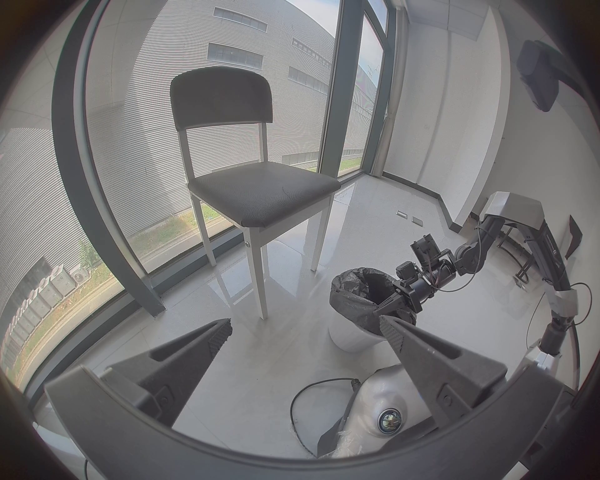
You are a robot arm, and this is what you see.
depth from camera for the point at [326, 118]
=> 111.7 centimeters
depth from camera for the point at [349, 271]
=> 48.9 centimeters
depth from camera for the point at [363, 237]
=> 105.1 centimeters
